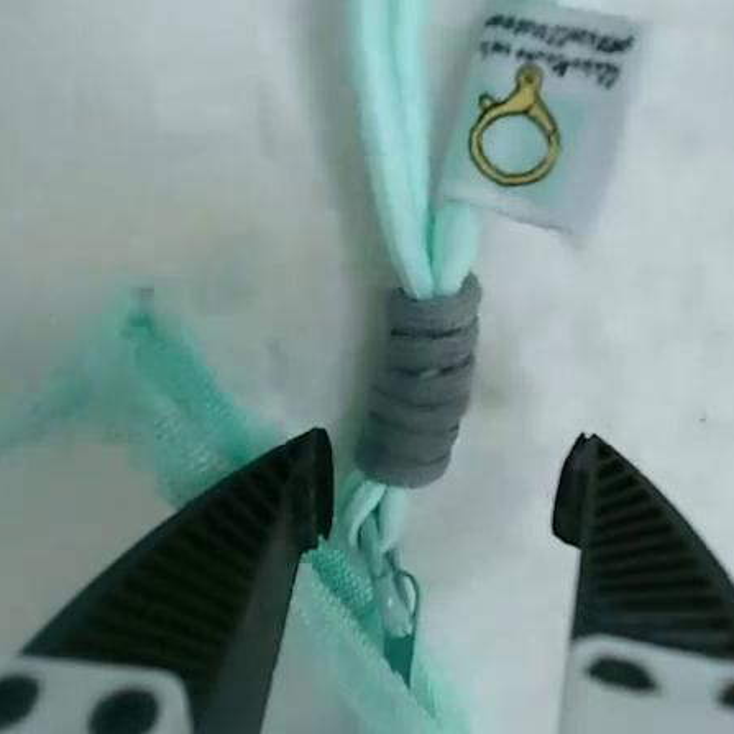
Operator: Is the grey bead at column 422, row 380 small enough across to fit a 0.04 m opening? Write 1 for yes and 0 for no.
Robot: 1
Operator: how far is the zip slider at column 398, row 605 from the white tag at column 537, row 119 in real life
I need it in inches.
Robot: about 4.1 in
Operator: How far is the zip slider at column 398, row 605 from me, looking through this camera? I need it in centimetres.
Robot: about 16.0 cm
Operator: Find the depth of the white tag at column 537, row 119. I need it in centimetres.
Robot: about 12.8 cm
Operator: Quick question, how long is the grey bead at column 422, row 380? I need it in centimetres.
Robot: about 3.9 cm
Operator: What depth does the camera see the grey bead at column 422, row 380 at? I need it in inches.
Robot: about 5.6 in
